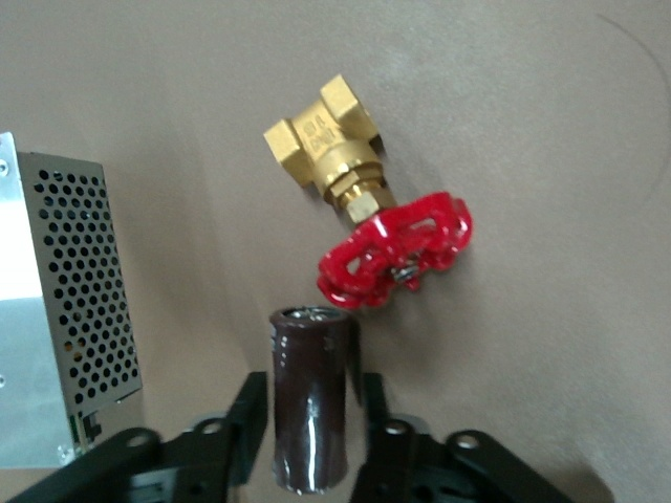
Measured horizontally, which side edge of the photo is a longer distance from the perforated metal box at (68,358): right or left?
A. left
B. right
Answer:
B
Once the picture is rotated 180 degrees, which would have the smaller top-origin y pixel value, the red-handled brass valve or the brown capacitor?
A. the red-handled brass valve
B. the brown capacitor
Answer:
B
